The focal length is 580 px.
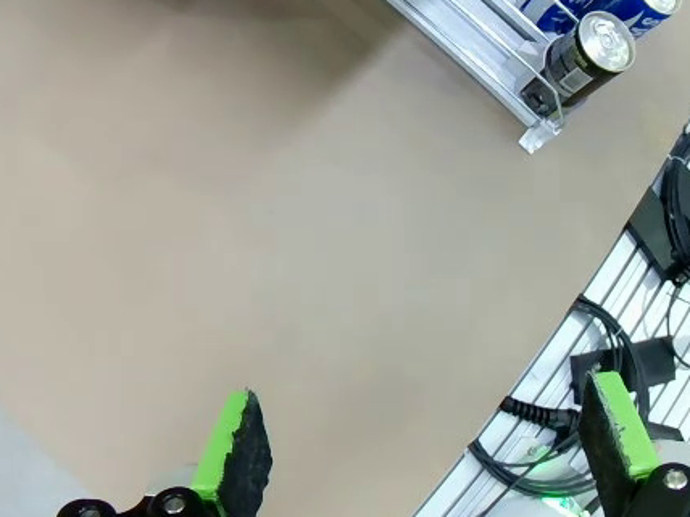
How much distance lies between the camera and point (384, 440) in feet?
1.539

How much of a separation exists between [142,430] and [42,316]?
0.124 meters

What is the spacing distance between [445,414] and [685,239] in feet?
1.425

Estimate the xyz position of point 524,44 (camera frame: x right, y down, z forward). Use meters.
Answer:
(0.167, -0.200, 0.505)

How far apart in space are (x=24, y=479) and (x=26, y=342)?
39.81 inches

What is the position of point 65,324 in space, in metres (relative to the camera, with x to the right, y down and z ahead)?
(-0.228, 0.055, 0.439)

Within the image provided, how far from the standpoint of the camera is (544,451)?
629mm

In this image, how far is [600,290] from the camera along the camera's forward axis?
0.669 m

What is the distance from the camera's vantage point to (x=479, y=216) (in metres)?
0.496

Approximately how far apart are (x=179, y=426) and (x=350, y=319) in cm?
16.4

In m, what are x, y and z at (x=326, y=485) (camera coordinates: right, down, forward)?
(-0.017, 0.188, 0.459)

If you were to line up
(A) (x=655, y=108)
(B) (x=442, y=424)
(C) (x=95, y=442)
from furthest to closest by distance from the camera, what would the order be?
1. (A) (x=655, y=108)
2. (B) (x=442, y=424)
3. (C) (x=95, y=442)

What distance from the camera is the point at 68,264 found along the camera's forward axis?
1.454 ft

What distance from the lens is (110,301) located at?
446 mm

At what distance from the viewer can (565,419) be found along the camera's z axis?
63.0cm

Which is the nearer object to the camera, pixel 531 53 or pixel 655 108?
pixel 531 53

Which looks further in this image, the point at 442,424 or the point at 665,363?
the point at 665,363

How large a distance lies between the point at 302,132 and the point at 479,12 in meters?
0.207

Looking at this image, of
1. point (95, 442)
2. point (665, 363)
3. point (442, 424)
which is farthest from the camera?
point (665, 363)

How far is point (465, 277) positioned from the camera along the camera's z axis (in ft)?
1.608

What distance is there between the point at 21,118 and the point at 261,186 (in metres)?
0.224

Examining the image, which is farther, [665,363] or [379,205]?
[665,363]

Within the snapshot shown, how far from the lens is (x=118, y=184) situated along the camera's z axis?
0.454m
